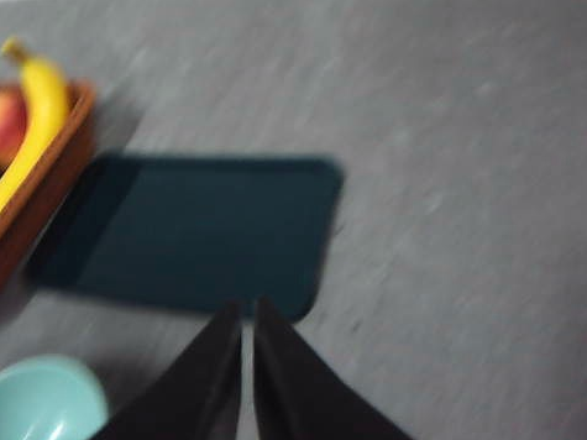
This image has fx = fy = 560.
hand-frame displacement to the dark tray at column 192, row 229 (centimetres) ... left by 4.5; down by 13.7; forward by 32.7
